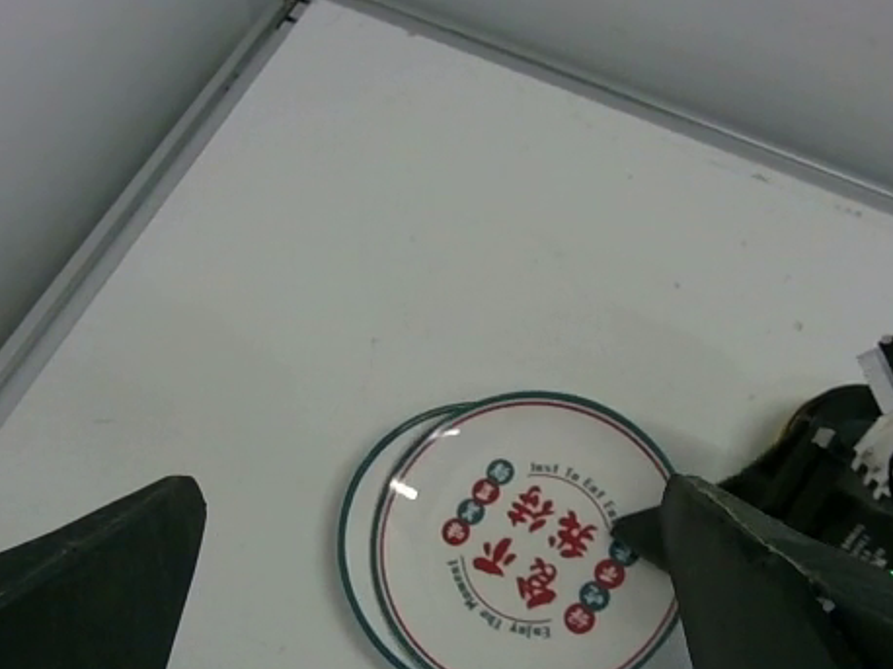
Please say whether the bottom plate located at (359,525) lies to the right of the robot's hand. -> No
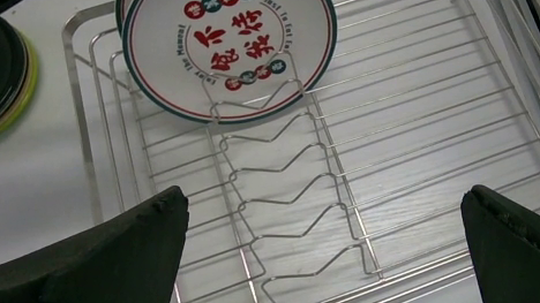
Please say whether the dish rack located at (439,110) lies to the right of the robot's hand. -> Yes
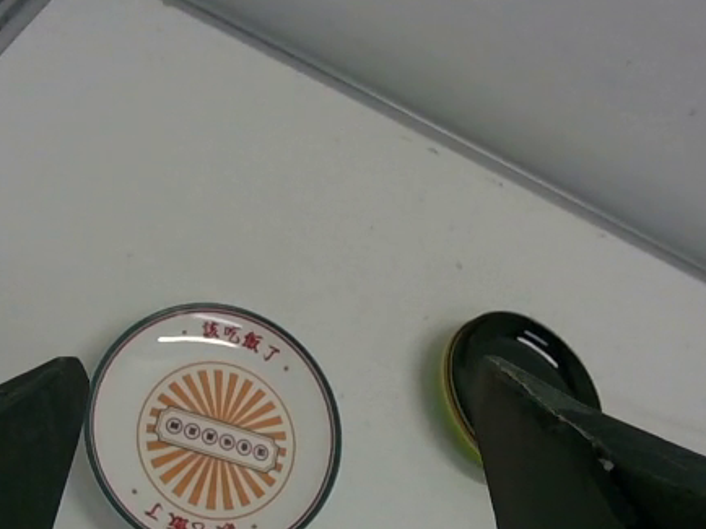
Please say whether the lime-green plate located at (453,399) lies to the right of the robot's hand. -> Yes
